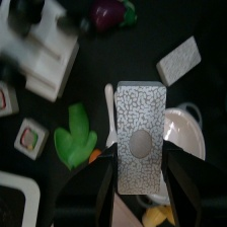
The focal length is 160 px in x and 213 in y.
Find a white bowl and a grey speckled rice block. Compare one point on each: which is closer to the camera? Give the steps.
White bowl: at (188, 132), depth ≈ 28.6 cm
Grey speckled rice block: at (138, 147), depth ≈ 12.4 cm
Depths: 12.4 < 28.6
Closer to the camera: grey speckled rice block
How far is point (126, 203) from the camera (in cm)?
31.1
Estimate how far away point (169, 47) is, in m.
0.293
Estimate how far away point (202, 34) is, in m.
0.298
